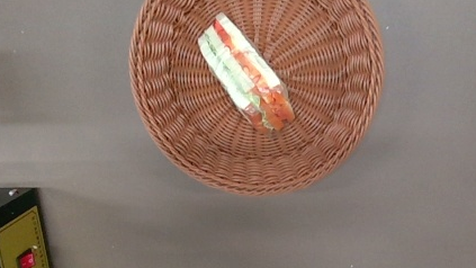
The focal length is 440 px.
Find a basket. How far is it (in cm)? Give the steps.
Pixel: (186, 150)
Edge pixels: (129, 64), (383, 64)
Size in the image = 383 - 129 = 254 px
True size ≈ 29.1 cm
Depth = focal length · true size / size in the image = 440 · 29.1 / 254 = 50.4 cm
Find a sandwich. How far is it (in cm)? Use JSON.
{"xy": [243, 71], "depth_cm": 45.3}
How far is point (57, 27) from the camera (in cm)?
54.5
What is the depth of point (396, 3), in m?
0.526
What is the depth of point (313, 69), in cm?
54.2
